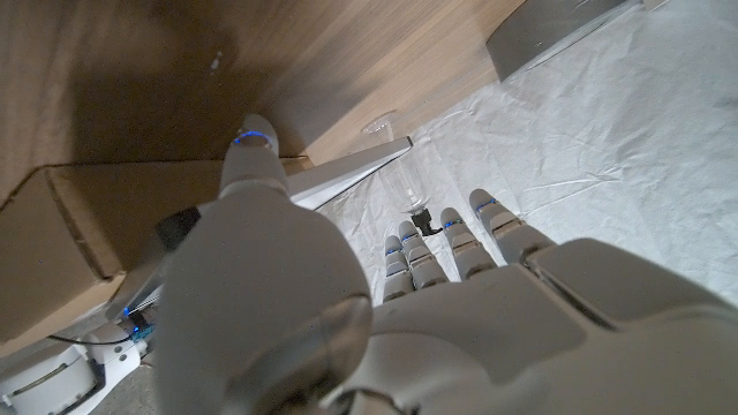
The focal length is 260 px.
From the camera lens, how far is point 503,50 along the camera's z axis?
296mm

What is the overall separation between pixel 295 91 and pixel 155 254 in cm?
13.8

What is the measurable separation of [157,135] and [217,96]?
4.5cm

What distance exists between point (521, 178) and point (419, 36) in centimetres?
56.9

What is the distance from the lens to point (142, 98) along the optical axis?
12.4 cm

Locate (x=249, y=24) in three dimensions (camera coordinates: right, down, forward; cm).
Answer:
(-5.4, -8.1, 11.5)

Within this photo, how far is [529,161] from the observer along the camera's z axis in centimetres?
64.1

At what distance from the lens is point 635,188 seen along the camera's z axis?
0.568m

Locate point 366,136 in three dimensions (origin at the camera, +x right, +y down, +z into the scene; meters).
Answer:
(-0.007, -0.136, 0.453)

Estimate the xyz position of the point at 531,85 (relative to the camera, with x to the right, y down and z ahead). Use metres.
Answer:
(0.378, -0.290, 0.600)

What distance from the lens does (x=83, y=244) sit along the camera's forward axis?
0.135 metres

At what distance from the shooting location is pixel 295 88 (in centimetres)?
18.7

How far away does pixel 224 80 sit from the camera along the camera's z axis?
0.460ft

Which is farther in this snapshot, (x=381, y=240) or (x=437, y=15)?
(x=381, y=240)

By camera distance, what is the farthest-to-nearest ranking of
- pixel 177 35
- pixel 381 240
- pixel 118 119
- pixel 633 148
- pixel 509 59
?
pixel 381 240, pixel 633 148, pixel 509 59, pixel 118 119, pixel 177 35

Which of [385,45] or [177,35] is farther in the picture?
[385,45]

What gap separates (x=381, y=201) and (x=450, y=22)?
0.631 meters

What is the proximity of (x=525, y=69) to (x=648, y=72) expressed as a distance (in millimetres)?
444

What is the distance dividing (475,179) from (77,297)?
0.739 meters

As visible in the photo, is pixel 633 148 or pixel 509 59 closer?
pixel 509 59

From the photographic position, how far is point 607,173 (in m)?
0.583

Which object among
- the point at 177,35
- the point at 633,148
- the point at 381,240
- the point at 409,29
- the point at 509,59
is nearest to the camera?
the point at 177,35

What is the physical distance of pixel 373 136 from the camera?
465mm
